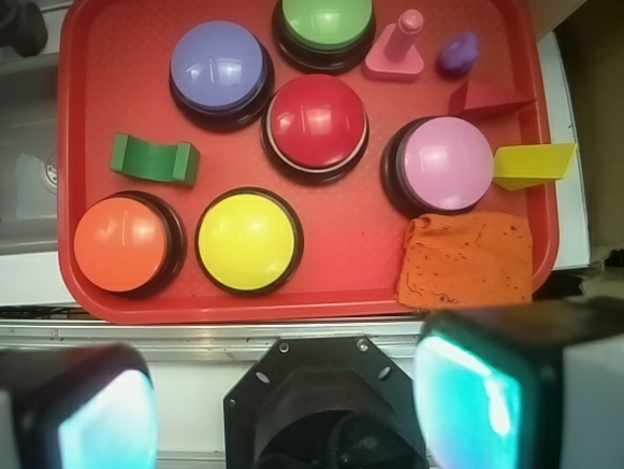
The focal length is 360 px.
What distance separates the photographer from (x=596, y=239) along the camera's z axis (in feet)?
1.05

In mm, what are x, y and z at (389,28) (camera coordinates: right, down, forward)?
(66, -175, 300)

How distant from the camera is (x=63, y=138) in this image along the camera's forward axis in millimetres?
274

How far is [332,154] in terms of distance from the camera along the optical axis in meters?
0.27

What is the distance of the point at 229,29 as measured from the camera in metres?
0.27

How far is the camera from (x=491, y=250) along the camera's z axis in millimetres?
285

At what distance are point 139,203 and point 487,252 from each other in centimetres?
27.1

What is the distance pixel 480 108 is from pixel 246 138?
0.19m

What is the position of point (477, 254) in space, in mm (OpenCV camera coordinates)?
(131, 16, 283)

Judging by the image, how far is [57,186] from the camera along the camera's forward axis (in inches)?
10.75

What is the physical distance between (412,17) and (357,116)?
0.269 ft

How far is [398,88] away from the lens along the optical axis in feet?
1.02

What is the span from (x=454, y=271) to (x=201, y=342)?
0.689 feet

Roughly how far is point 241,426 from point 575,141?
1.256 feet

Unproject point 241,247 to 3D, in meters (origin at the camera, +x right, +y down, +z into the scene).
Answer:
(-0.052, 0.010, 0.259)

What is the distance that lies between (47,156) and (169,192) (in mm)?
116

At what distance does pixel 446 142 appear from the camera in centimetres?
27.4

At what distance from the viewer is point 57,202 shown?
27.2 cm
